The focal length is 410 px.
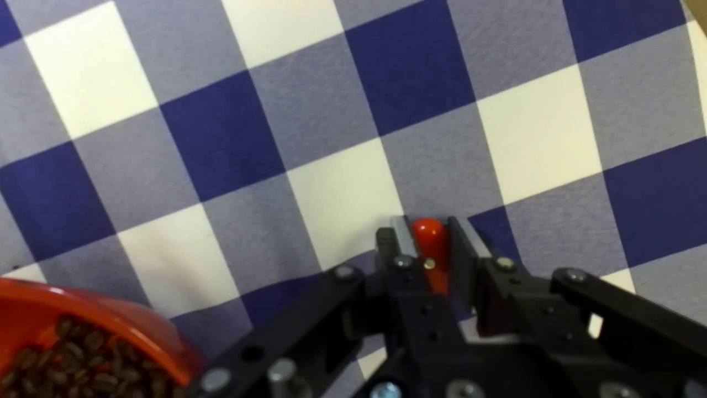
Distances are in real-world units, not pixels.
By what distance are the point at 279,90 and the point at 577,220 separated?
0.446 feet

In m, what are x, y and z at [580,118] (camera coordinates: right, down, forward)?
(0.092, -0.033, 0.164)

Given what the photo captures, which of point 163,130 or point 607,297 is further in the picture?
point 163,130

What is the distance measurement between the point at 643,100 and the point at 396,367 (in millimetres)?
150

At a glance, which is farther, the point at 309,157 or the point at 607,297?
the point at 309,157

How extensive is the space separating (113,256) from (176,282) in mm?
30

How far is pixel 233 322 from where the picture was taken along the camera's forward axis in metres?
0.185

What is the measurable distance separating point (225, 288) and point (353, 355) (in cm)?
8.5

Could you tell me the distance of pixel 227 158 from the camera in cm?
17.1

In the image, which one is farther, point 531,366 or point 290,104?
point 290,104

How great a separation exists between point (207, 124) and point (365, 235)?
81mm

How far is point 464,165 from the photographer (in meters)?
0.169

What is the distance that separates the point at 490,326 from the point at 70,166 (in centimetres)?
17.8

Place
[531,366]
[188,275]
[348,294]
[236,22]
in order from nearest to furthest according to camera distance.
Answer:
[531,366], [348,294], [236,22], [188,275]

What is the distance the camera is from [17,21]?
16.3 centimetres

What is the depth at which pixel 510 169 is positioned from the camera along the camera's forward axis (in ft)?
0.553

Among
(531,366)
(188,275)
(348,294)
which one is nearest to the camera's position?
(531,366)

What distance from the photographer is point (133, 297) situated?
0.605 feet

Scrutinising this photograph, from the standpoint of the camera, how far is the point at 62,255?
181 millimetres

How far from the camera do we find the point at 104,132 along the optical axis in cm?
17.0

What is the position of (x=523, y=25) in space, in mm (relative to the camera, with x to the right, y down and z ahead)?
(67, -68, 158)

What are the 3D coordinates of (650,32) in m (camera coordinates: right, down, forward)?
(0.116, -0.064, 0.157)

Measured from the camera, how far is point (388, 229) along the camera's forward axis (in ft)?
0.540
